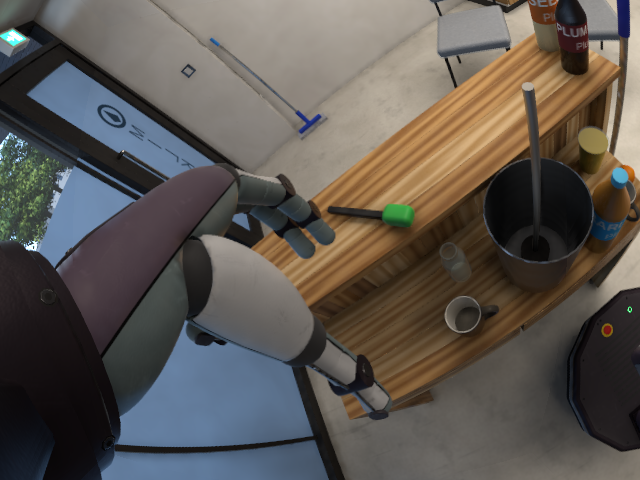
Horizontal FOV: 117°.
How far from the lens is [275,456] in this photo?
3.789ft

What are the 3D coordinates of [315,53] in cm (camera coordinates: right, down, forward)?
(-3.8, -156.8, 232.7)

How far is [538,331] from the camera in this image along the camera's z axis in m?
1.100

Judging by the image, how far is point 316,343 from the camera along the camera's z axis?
0.367 feet

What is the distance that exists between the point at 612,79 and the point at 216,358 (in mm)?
1668

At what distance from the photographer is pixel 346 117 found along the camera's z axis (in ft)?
7.928

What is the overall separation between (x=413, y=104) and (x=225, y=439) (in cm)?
228.6

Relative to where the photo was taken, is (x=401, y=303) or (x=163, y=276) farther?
(x=401, y=303)

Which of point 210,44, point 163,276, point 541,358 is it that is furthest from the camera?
point 210,44

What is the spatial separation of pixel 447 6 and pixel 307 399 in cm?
337.4

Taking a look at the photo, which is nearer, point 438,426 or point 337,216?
point 337,216

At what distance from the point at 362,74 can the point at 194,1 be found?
157.0 cm

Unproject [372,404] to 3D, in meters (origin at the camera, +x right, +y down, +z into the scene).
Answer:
(0.026, 0.082, 0.140)

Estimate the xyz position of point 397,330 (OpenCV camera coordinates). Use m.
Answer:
(0.194, 0.227, 0.751)

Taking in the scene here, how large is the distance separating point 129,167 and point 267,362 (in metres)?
1.304

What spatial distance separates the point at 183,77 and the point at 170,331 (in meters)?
2.524

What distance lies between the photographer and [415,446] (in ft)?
3.928

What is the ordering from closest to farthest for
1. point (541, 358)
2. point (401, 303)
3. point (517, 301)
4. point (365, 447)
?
point (517, 301), point (401, 303), point (541, 358), point (365, 447)

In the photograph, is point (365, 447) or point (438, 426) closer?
point (438, 426)

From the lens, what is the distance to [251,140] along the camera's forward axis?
2.637 metres

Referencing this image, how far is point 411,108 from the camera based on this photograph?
204.5 cm

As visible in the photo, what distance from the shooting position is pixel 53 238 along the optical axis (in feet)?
2.957

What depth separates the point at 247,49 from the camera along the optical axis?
83.93 inches
